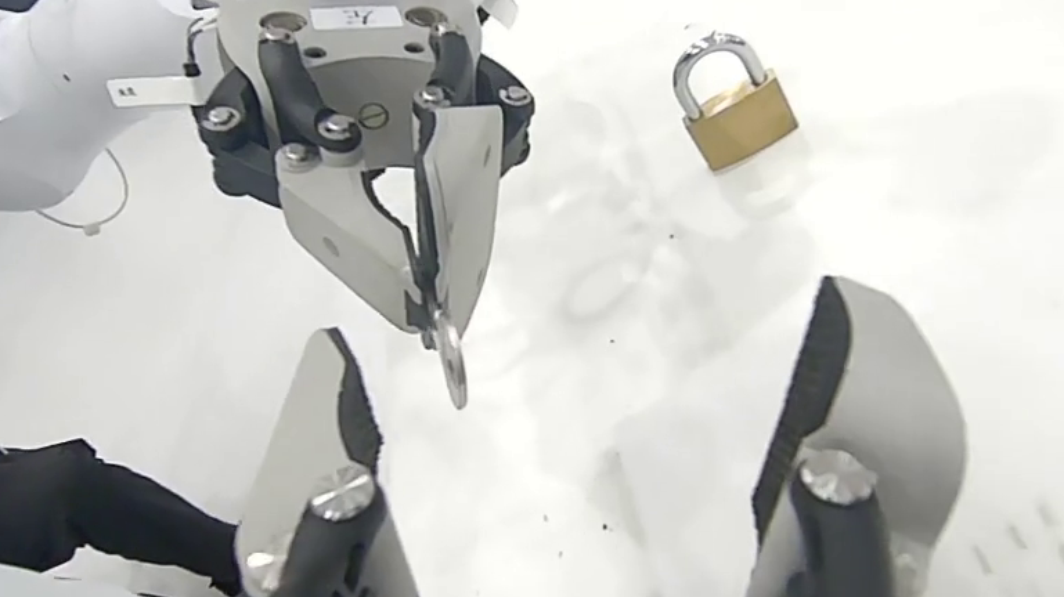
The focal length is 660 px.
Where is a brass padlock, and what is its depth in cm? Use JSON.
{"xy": [747, 118], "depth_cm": 30.1}
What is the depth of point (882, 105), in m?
0.29
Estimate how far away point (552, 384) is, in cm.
31.0
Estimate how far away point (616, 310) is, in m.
0.31
